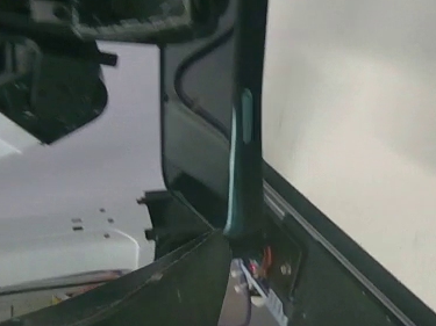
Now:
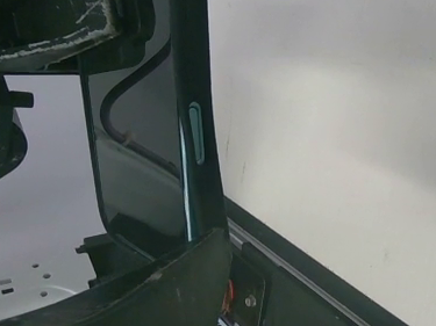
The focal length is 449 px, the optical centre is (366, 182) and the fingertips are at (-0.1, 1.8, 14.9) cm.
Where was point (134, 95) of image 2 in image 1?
[205, 65]
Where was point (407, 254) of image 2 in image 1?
[434, 242]
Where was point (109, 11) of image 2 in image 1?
[188, 1]
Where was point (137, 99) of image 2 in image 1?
[207, 69]
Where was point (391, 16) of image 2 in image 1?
out of view
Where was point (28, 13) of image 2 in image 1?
out of view
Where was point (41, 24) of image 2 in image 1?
[132, 4]
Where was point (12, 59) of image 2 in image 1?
[107, 34]
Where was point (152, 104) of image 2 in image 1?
[219, 75]
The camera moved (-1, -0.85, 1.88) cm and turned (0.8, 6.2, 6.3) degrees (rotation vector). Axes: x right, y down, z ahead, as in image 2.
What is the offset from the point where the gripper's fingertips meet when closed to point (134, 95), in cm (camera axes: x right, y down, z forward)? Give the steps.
Same point in image 1: (205, 65)
Lens distortion: small
Corrected for the turn = (205, 65) rotated by (-0.8, -6.2, -6.3) degrees = (136, 88)
Parallax in y = 88 - 95 = -7 px, too small to triangulate
Depth ≈ 16.2 cm
Right of the camera = (x - centre x) · depth / focal length = (134 - 366) · 16.2 / 449 = -8.4 cm
Down from the camera = (y - centre y) · depth / focal length = (95 - 182) · 16.2 / 449 = -3.1 cm
From the fingertips = (right, down, depth) - fingertips = (-8.4, -3.1, 16.2) - (-0.1, 1.8, 14.9) = (-8.3, -4.9, 1.3) cm
Between the fingers? no
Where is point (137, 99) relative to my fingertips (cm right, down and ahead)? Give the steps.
Same point in image 1: (207, 69)
Lens distortion: small
Corrected for the turn = (207, 69) rotated by (-0.8, -6.2, -6.3) degrees = (139, 92)
Parallax in y = 92 - 99 = -7 px, too small to triangulate
Depth ≈ 16.0 cm
Right of the camera = (x - centre x) · depth / focal length = (137 - 366) · 16.0 / 449 = -8.2 cm
Down from the camera = (y - centre y) · depth / focal length = (99 - 182) · 16.0 / 449 = -3.0 cm
From the fingertips = (right, down, depth) - fingertips = (-8.2, -3.0, 16.0) - (-0.1, 1.8, 14.9) = (-8.1, -4.8, 1.1) cm
Between the fingers? no
